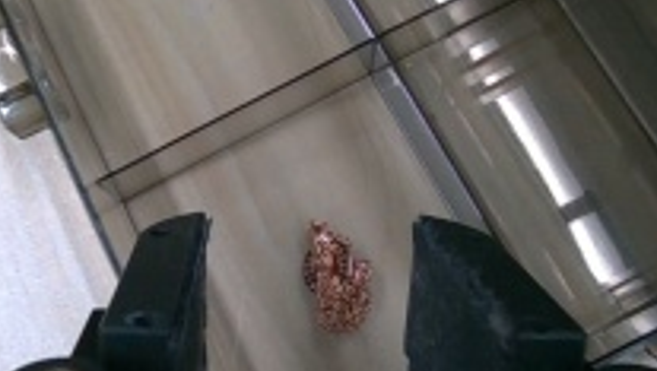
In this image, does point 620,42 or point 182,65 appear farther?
point 182,65

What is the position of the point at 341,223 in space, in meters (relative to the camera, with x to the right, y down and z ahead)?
(0.002, 0.009, 0.156)

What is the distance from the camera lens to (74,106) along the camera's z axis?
160mm

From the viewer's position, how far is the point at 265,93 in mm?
157

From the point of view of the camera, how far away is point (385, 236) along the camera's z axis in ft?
0.510

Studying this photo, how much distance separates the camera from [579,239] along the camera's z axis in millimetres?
157

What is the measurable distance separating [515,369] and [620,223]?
0.322ft

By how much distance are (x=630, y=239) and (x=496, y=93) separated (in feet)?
0.140

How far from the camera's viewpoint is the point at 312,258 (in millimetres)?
148

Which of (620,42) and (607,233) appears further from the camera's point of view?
(607,233)

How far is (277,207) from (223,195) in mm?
13

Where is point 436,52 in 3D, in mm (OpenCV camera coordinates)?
(24, -31, 166)

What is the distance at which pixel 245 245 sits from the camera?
0.503 feet

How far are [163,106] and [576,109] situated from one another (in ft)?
0.309

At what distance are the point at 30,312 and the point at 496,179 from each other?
109 millimetres

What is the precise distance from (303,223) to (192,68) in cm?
4.6

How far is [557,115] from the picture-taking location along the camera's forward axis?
16.4 cm

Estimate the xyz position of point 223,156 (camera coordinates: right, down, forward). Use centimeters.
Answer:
(-2.4, -0.7, 15.8)

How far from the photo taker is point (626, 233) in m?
0.158

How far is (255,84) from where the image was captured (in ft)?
0.533

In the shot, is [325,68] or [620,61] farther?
[325,68]
